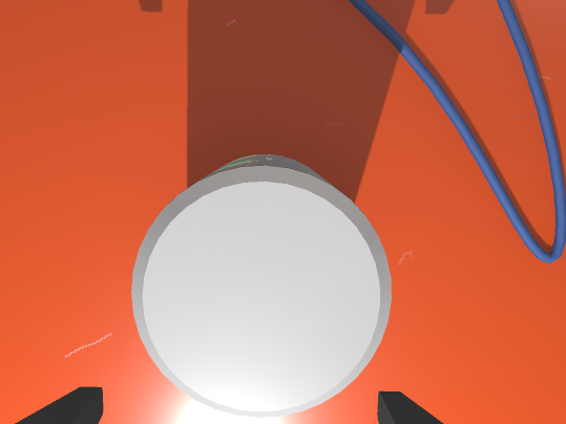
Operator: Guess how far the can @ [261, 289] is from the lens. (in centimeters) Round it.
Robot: 15
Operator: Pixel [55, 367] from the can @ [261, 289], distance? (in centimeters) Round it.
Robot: 17
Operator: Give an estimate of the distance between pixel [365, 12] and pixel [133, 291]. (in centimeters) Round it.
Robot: 16
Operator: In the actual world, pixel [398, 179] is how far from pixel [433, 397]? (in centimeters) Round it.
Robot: 11
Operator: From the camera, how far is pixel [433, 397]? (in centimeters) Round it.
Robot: 28
